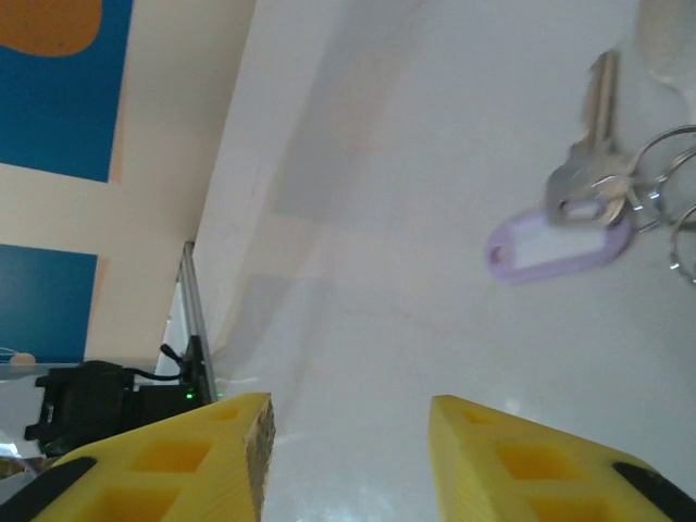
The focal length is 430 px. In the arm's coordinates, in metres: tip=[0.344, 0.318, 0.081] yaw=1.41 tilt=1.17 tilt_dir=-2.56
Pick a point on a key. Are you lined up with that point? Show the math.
Key: at (576, 198)
Going straight down, the gripper lands at: (543, 405)
Offset right in the image ≈ 0.021 m
Offset up in the image ≈ 0.060 m
Image right, in the arm's axes = (cos(yaw), sin(yaw)) = (cos(1.41), sin(1.41)) = (0.160, 0.987)
Image up, in the arm's axes = (-sin(yaw), cos(yaw)) = (-0.987, 0.160)
Move = offset right × image right + offset up × image up = 0.021 × (0.160, 0.987) + 0.060 × (-0.987, 0.160) = (-0.056, 0.030) m
Target = tip + move = (0.344, 0.318) + (-0.056, 0.030) = (0.288, 0.348) m
Distance to move = √((-0.056)² + 0.030²) = 0.064 m
Lined up (within 0.02 m)? 0.064 ≥ 0.02, so no
